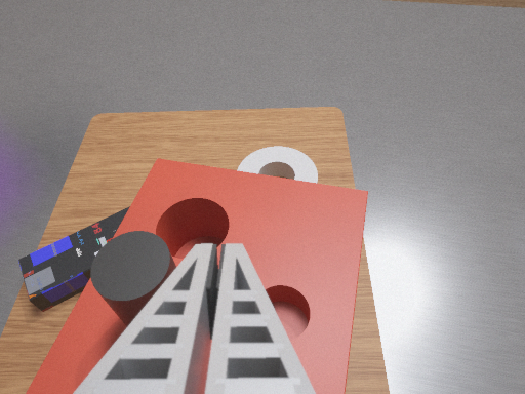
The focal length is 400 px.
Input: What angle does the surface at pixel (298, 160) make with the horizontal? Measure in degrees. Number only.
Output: 0
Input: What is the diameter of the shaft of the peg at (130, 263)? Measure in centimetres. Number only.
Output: 3.4
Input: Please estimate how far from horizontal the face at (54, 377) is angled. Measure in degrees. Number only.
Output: 0
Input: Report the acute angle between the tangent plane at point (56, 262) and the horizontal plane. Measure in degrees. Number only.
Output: 0
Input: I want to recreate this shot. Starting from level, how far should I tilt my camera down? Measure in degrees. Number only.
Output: 51
